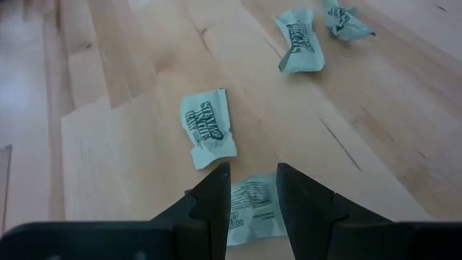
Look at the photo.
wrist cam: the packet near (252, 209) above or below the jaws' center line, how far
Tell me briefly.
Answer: The packet near (252, 209) is 20 mm down.
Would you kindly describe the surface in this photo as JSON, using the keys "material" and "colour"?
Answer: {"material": "wood", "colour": "light brown"}
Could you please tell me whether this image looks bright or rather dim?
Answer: The image looks rather dim.
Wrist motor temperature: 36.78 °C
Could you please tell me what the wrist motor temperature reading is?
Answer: The wrist motor temperature reading is 36.78 °C.
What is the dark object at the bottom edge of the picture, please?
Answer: A black two-fingered gripper
